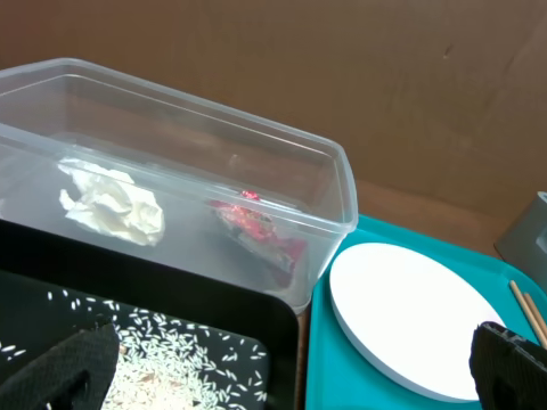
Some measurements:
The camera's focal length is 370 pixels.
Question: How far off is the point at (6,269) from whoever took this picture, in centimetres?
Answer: Looks like 28 cm.

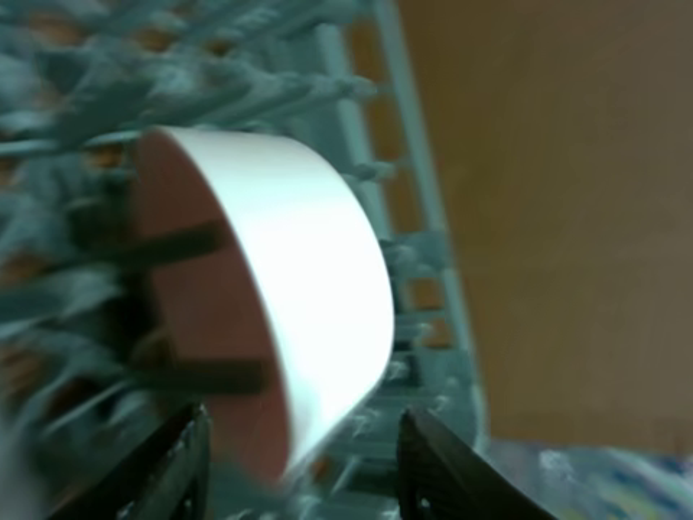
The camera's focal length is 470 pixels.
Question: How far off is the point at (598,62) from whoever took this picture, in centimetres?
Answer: Looks like 41 cm.

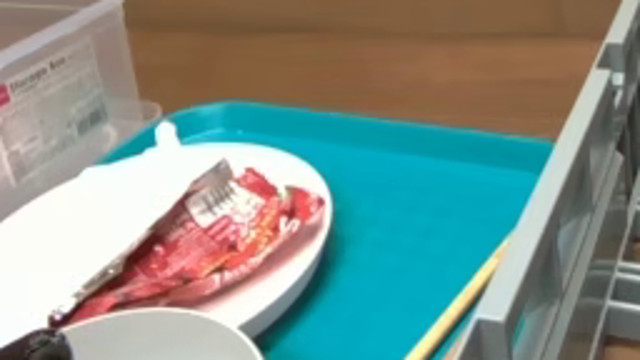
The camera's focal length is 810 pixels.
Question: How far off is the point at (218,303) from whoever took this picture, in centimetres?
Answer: Looks like 40 cm.

